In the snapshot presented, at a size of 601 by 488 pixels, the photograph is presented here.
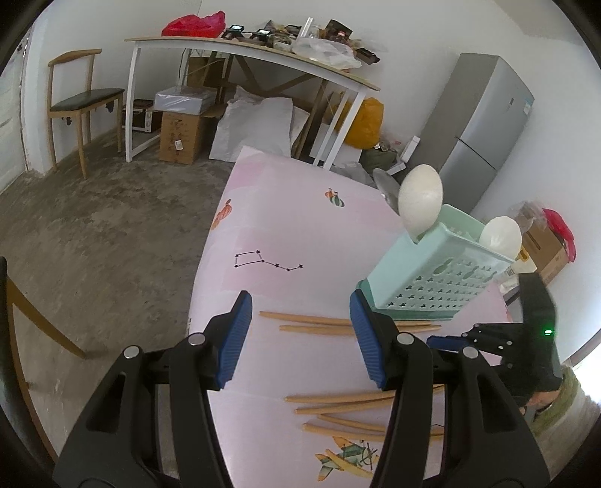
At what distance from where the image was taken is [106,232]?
68.3 cm

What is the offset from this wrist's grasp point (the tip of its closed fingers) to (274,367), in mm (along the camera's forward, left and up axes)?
(48, 24, -77)

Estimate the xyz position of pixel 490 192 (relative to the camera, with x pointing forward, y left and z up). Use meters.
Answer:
(1.603, -1.757, 0.436)

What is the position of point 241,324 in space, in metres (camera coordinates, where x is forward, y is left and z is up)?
(0.096, 0.027, -0.039)

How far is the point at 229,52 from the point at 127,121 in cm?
67.2

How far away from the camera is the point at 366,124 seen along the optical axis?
150.3 centimetres

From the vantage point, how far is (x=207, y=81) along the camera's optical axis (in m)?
1.334

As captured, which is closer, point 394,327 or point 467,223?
point 394,327

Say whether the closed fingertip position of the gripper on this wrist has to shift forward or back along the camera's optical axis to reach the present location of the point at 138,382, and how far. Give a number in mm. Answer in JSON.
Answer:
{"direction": "back", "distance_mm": 83}

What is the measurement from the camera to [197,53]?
118.6 cm

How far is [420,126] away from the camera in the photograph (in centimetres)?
185.2

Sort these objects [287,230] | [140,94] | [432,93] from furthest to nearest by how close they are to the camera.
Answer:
[432,93]
[140,94]
[287,230]

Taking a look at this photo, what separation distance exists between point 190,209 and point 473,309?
1069 millimetres

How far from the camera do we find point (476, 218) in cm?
174.7

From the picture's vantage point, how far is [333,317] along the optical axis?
0.788 ft

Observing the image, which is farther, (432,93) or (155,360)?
(432,93)

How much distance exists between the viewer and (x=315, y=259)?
0.296 metres

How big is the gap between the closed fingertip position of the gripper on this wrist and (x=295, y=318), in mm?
102

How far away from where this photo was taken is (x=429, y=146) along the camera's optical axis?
1.728 metres

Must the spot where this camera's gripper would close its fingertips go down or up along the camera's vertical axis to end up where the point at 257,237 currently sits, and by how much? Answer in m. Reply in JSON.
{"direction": "up", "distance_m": 0.037}

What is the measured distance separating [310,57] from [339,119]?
0.876m

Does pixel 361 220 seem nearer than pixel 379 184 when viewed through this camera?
No

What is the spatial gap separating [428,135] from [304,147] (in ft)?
3.923

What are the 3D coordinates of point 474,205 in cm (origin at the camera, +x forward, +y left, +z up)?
(173.4, -163.0, 31.7)

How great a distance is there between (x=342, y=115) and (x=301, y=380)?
1722 mm

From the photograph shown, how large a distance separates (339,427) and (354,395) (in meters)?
0.036

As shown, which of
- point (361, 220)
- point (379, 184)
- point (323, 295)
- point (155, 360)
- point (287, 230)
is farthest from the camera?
point (361, 220)
